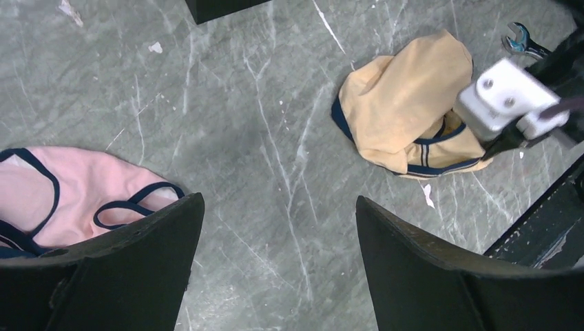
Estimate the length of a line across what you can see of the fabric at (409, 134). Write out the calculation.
Actual size ≈ 14.5 cm
Endpoints: (396, 55), (417, 178)
Apparent size = sqrt((417 - 396)^2 + (178 - 55)^2) = 125 px
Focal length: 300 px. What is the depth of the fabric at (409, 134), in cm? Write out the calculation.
Depth = focal length * actual size / apparent size = 300 * 14.5 / 125 = 34.8 cm
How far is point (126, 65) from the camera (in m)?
0.29
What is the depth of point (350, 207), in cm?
35.3
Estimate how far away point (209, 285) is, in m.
0.30
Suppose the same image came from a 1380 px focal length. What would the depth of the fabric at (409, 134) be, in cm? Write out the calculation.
Depth = focal length * actual size / apparent size = 1380 * 14.5 / 125 = 160.1 cm
